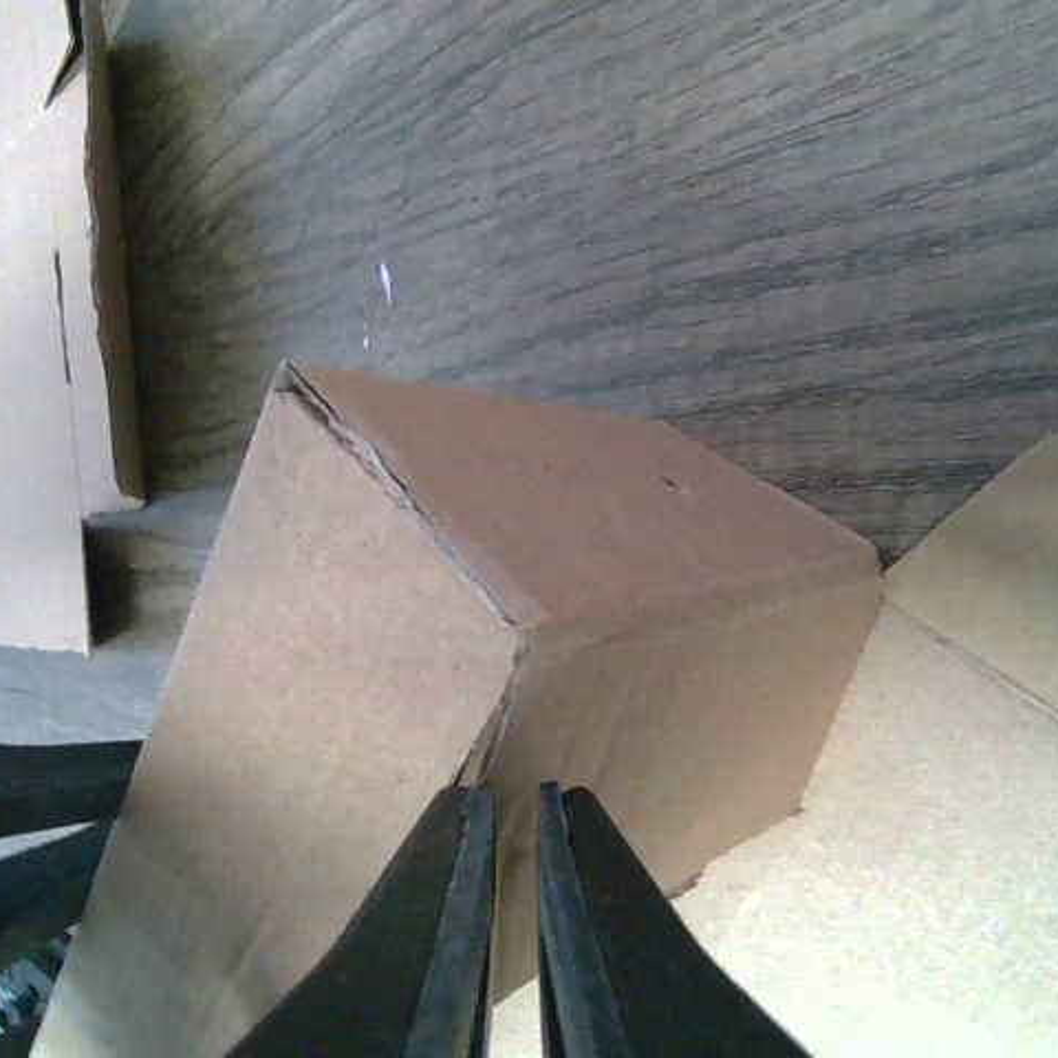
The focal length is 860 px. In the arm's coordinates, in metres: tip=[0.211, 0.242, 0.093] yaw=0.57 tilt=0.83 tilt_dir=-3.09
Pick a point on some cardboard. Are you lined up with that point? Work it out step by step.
Cardboard: pixel (463, 585)
Going straight down, the gripper lands at: (631, 788)
Offset right in the picture: about 0.000 m
Offset up in the picture: about 0.030 m
Picture right, in the arm's axes = (cos(yaw), sin(yaw)) = (cos(0.57), sin(0.57)) = (0.842, 0.540)
Picture up, in the arm's axes = (-sin(yaw), cos(yaw)) = (-0.540, 0.842)
Move = offset right * picture right + offset up * picture up = 0.000 * (0.842, 0.540) + 0.030 * (-0.540, 0.842) = (-0.016, 0.025) m
Goal = tip + move = (0.211, 0.242) + (-0.016, 0.025) = (0.195, 0.267) m
Length of the move = sqrt((-0.016)^2 + 0.025^2) = 0.030 m
Lined up (within 0.02 m)? 0.030 >= 0.02, so no
